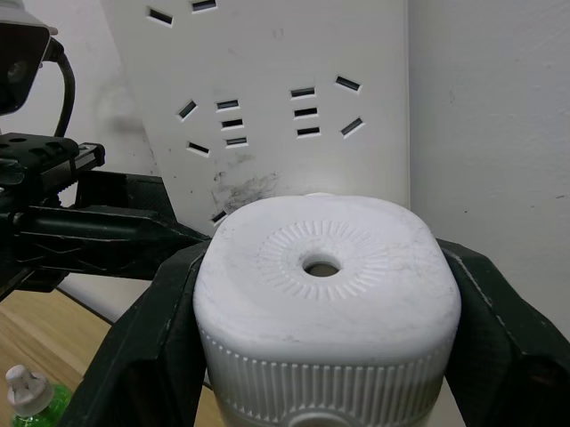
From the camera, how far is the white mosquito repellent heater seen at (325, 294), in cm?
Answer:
Maybe 6.7 centimeters.
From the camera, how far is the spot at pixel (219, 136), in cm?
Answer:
Maybe 10.5 centimeters.
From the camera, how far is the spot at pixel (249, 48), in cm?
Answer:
Maybe 9.2 centimeters.
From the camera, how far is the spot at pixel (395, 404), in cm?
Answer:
Maybe 6.4 centimeters.
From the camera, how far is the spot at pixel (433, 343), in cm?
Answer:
Maybe 6.1 centimeters.
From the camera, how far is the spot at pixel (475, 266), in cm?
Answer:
Maybe 7.2 centimeters.
